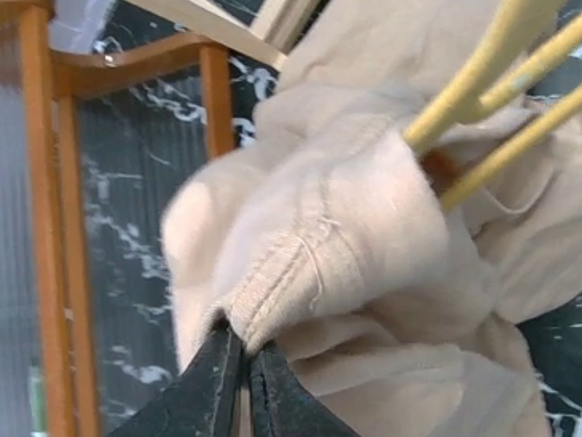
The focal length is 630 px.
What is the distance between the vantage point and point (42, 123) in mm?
377

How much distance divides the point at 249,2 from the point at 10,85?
0.195m

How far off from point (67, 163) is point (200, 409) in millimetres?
518

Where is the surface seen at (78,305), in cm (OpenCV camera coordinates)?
(-19.2, 7.9, 55.2)

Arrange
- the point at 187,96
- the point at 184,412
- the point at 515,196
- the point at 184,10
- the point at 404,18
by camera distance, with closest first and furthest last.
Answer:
the point at 184,412, the point at 515,196, the point at 184,10, the point at 404,18, the point at 187,96

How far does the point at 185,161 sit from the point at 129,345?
0.562 ft

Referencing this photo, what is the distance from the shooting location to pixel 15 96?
1.308ft

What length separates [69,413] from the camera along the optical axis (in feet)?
1.192

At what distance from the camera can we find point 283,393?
0.321 ft

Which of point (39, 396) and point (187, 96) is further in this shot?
point (187, 96)

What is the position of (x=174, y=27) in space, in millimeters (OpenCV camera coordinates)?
(-99, -160, 534)

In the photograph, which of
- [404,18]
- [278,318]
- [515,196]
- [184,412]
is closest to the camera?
[184,412]

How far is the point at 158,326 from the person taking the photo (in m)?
0.530

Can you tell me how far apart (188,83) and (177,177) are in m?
0.078

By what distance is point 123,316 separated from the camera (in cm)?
55.1

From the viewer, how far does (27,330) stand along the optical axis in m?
0.387

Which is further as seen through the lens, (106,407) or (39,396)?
(106,407)

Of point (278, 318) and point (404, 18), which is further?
point (404, 18)

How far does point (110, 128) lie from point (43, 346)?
0.828ft

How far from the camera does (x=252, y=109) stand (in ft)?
1.613

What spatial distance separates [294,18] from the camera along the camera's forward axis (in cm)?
45.3

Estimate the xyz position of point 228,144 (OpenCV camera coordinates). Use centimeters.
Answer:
(-4.8, -5.6, 48.1)
